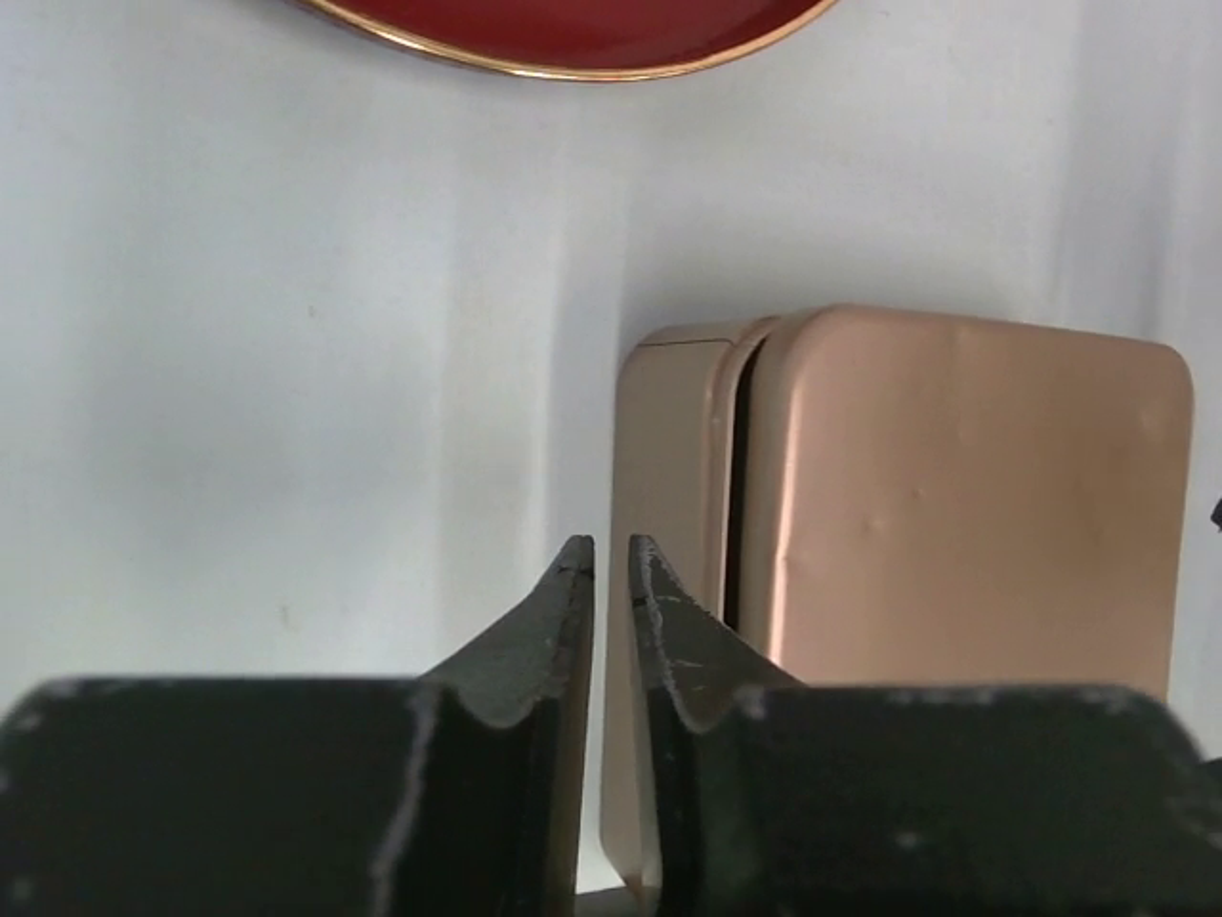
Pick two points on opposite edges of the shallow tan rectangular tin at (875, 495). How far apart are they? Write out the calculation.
Actual size ≈ 18.3 cm
Edge pixels: (613, 485), (1182, 508)
Size in pixels = sqrt((1182 - 613)^2 + (508 - 485)^2) = 569 px
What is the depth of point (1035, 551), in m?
0.215
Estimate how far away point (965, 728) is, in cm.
3.3
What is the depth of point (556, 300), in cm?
21.8
